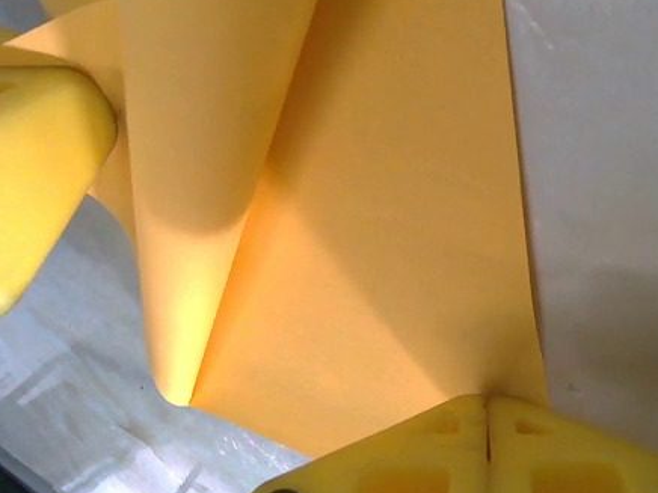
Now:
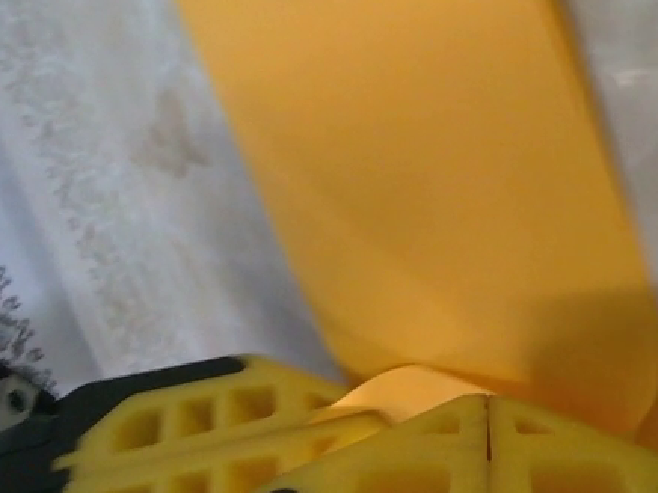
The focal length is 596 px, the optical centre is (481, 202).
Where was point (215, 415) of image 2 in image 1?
out of view
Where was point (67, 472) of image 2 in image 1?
out of view
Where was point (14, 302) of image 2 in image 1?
out of view
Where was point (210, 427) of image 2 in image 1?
out of view
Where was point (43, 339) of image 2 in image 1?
out of view
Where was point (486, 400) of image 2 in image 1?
on the gripper
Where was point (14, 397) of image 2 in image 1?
out of view
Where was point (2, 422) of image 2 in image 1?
out of view
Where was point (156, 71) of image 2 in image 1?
out of view
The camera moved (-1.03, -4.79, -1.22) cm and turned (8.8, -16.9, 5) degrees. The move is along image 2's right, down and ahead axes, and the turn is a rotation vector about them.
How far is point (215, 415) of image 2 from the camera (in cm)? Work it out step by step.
Match in image 1: out of view, so can't triangulate
Depth by eye ≈ 13.2 cm
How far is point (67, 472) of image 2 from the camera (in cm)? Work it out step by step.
Match in image 1: out of view, so can't triangulate
Depth by eye ≈ 11.8 cm
